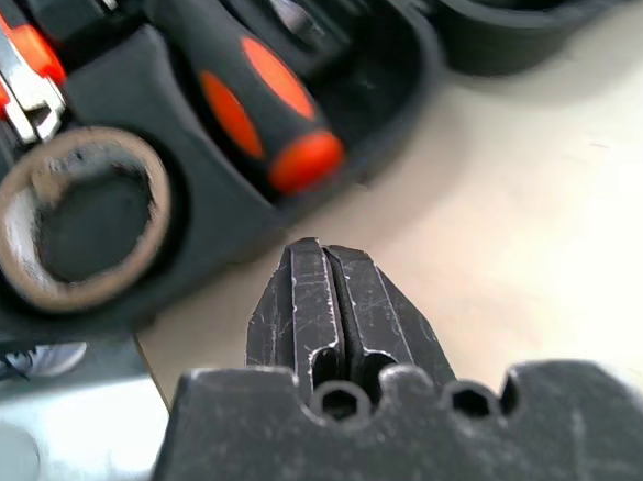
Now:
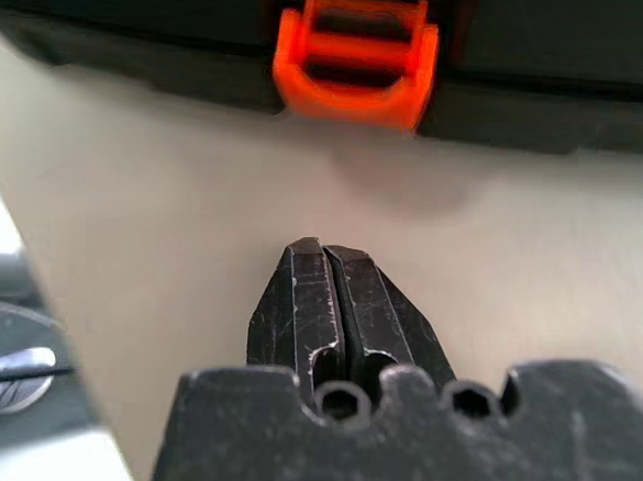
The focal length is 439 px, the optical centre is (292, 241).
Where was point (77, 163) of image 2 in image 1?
hidden
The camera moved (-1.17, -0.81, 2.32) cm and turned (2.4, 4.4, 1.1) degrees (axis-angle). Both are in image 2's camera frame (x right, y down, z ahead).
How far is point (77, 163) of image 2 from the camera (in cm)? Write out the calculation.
Match in image 1: hidden, so can't triangulate
Estimated depth ≈ 12.4 cm
